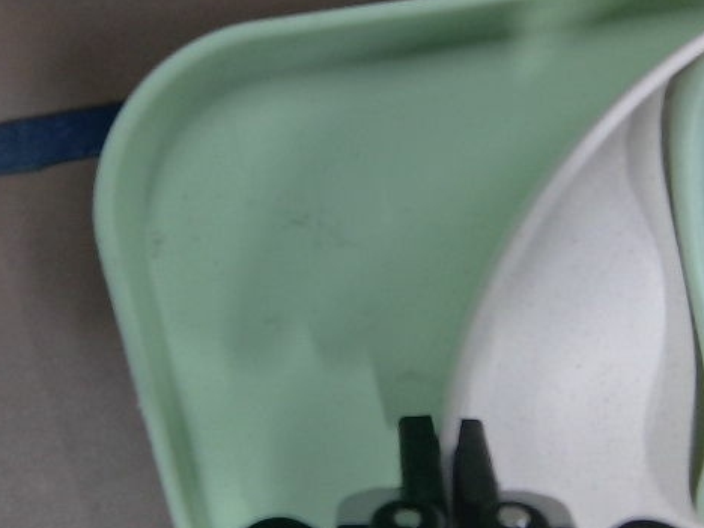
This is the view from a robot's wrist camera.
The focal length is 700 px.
From the viewpoint of this photo, the spot at pixel <331, 23> is 134 mm away.
The distance from the spot at pixel <154, 468> to the spot at pixel <623, 230> is 122 mm.
The distance of the spot at pixel <655, 14> from the spot at pixel <239, 42> is about 101 mm.
